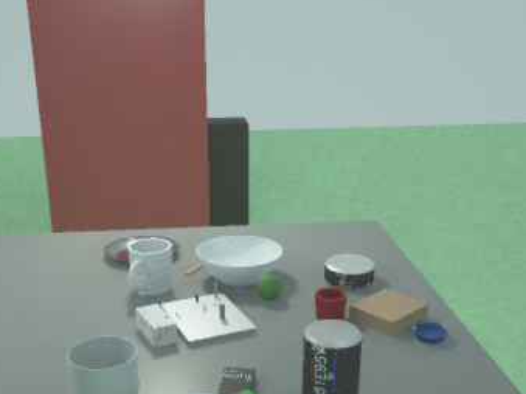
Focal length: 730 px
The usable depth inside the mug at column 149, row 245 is 2.8 in.
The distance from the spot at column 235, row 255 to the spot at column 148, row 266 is 7.7 in.
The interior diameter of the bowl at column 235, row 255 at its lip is 5.7 in.
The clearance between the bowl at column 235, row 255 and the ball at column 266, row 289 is 0.5 in.
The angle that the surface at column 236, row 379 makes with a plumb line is 90°.
